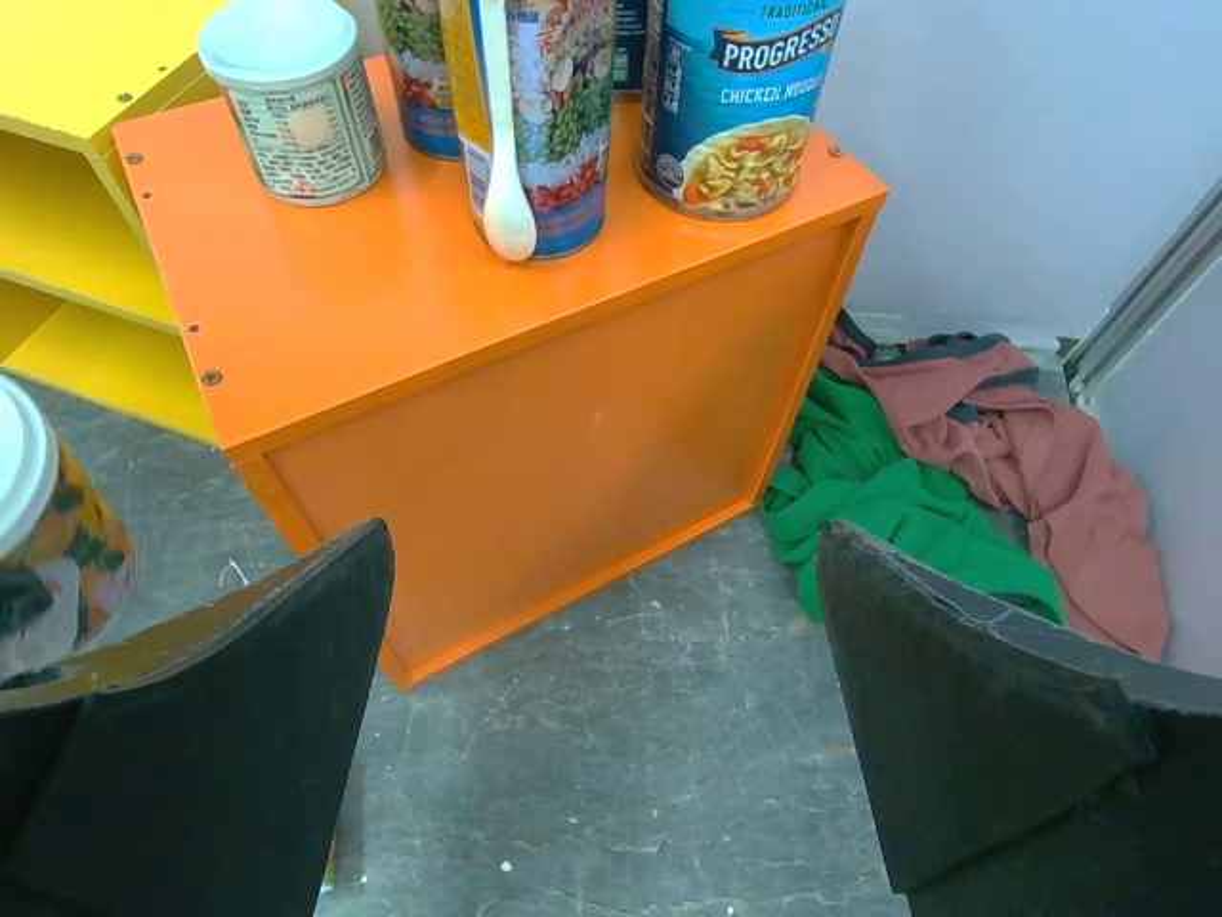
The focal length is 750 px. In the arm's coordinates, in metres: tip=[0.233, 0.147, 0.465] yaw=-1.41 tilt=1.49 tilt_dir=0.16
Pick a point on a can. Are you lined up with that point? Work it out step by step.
Can: at (736, 67)
Where the gripper would land if lowered vertically: (598, 845)
Error right in the picture ~ 0.053 m
Error up in the picture ~ 0.235 m
Picture right, in the arm's axes = (cos(yaw), sin(yaw)) = (cos(-1.41), sin(-1.41)) = (0.160, -0.987)
Picture up, in the arm's axes = (-sin(yaw), cos(yaw)) = (0.987, 0.160)
Move = error right * picture right + error up * picture up = 0.053 * (0.160, -0.987) + 0.235 * (0.987, 0.160) = (0.240, -0.015) m
Target = tip + move = (0.233, 0.147) + (0.240, -0.015) = (0.473, 0.132) m
Distance to move = sqrt(0.240**2 + (-0.015)**2) = 0.240 m
Lined up (within 0.02 m)? 0.240 >= 0.02, so no
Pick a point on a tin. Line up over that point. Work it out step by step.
Tin: at (401, 29)
Where the gripper would land if lowered vertically: (598, 845)
Error right in the picture ~ -0.092 m
Error up in the picture ~ 0.280 m
Picture right, in the arm's axes = (cos(yaw), sin(yaw)) = (cos(-1.41), sin(-1.41)) = (0.160, -0.987)
Picture up, in the arm's axes = (-sin(yaw), cos(yaw)) = (0.987, 0.160)
Move = error right * picture right + error up * picture up = -0.092 * (0.160, -0.987) + 0.280 * (0.987, 0.160) = (0.262, 0.136) m
Target = tip + move = (0.233, 0.147) + (0.262, 0.136) = (0.495, 0.283) m
Distance to move = sqrt(0.262**2 + 0.136**2) = 0.295 m
Lined up before moving (within 0.02 m)? 0.295 >= 0.02, so no
